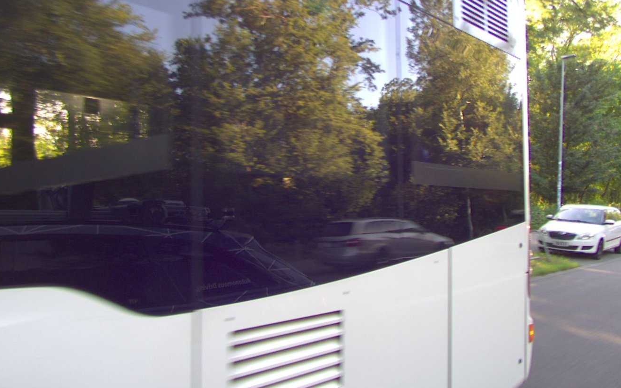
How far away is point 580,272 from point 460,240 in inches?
211

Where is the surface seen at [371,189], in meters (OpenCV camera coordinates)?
(0.25, -0.02, 1.93)

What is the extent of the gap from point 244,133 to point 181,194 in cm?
28

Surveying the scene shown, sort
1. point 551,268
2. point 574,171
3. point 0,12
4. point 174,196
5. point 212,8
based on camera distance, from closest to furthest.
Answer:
1. point 174,196
2. point 212,8
3. point 0,12
4. point 551,268
5. point 574,171

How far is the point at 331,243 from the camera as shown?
12338mm

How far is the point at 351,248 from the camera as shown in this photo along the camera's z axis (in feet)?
39.3

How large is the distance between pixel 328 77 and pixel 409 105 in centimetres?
56

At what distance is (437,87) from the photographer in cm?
236

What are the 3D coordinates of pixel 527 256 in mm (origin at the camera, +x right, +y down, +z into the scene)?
(5478, 1511, 12112)

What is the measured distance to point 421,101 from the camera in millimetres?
2240

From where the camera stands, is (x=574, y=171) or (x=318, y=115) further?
(x=574, y=171)

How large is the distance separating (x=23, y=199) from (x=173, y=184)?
42 centimetres

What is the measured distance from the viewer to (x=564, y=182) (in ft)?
89.0

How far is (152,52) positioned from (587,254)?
15557 millimetres

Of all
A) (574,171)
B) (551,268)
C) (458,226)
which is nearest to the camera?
(551,268)

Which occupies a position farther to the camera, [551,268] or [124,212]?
[551,268]

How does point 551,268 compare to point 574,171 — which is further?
point 574,171

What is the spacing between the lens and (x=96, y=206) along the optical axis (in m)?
1.19

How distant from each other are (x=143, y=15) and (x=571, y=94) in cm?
3028

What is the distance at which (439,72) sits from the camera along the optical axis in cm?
219

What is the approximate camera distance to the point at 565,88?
80.9 ft

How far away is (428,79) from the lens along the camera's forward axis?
2273 millimetres

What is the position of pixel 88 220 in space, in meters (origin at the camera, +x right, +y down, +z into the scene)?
(-0.55, 0.06, 1.14)
